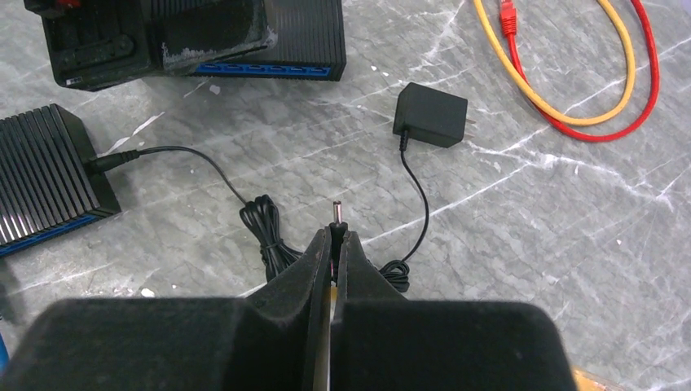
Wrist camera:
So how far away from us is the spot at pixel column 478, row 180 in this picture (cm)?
~29.4 centimeters
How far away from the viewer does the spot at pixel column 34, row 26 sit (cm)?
~22.5 centimeters
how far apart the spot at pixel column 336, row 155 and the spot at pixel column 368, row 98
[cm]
~5.4 centimeters
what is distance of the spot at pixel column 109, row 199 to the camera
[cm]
~21.3 centimeters
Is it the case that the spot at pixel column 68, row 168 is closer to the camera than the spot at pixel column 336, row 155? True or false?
True
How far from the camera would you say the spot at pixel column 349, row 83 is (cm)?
~27.6 centimeters
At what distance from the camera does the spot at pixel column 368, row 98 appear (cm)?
~27.8 centimeters
